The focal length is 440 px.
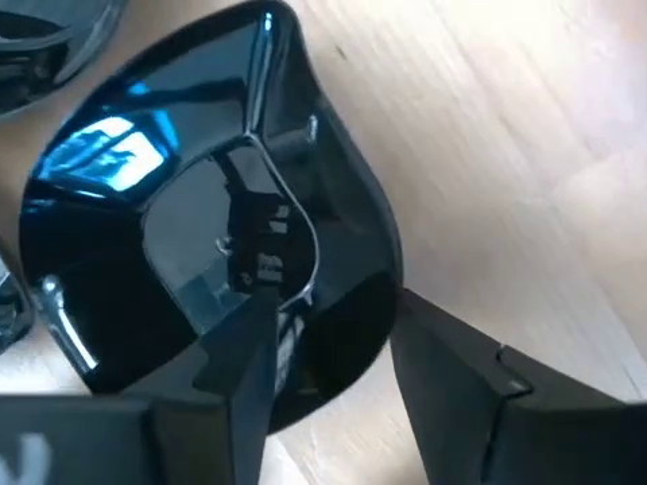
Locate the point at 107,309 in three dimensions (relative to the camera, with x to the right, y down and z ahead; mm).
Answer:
(-53, 16, 103)

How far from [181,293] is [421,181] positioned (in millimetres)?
63

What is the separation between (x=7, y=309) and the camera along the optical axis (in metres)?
0.114

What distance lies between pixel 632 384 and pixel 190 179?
0.110 metres

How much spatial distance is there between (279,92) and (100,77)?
0.060 meters

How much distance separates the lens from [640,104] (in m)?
0.094

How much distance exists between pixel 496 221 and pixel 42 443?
9.6 centimetres

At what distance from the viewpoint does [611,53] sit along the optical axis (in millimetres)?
93

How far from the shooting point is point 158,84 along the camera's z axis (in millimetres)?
93

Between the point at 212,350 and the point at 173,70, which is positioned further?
the point at 173,70

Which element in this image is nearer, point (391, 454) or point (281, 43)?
point (281, 43)

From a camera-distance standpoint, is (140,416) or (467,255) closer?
(140,416)

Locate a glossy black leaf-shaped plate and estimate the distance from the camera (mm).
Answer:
(208, 214), 98 mm

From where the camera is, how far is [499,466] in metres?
0.063

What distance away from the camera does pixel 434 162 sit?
0.104m

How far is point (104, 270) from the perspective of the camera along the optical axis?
4.01 inches

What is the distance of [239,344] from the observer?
72 millimetres

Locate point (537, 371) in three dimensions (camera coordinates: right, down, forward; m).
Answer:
(0.032, 0.019, 0.068)
